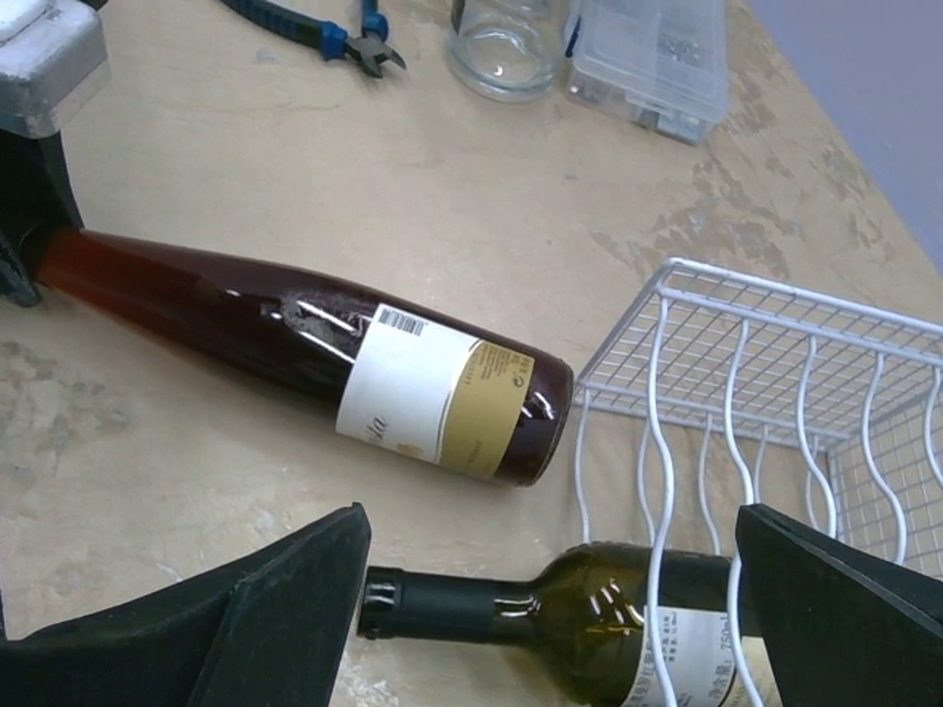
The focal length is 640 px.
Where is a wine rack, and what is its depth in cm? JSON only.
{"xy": [892, 411], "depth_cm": 39.4}
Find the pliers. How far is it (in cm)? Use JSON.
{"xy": [314, 33], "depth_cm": 45.7}
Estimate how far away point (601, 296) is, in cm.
45.1
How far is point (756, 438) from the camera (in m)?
0.435
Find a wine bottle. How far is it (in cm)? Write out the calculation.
Pixel: (439, 391)
Edges: (25, 242), (560, 434)
Size in the image = sqrt((560 - 25)**2 + (434 - 242)**2) = 568 px
True size ~ 26.5 cm
Depth = focal length * true size / size in the image = 640 * 26.5 / 568 = 29.9 cm
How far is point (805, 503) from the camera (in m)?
0.426
